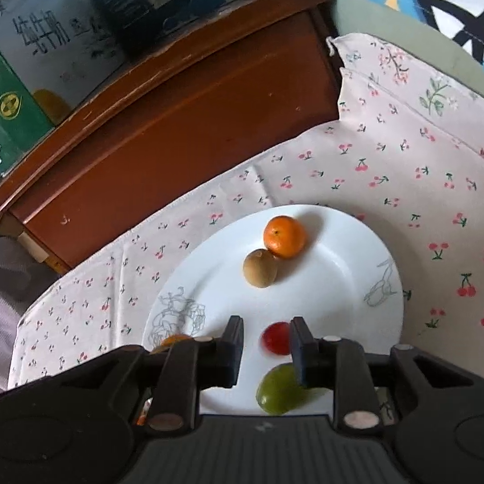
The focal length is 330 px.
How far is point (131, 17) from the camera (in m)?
0.43
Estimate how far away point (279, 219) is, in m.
0.25
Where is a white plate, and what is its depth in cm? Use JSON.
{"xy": [343, 283], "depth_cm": 22.6}
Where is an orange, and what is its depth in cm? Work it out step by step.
Position in the image: (283, 235)
Opposite edges: (269, 221), (299, 252)
Apparent size = √((299 − 269)² + (252 − 221)²) = 43 px
Actual size ≈ 3.3 cm
Distance = focal length × actual size ÷ apparent size = 330 × 3.3 ÷ 43 = 25.3 cm
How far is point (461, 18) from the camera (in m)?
0.12
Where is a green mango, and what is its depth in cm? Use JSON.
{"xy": [278, 394], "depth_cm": 17.3}
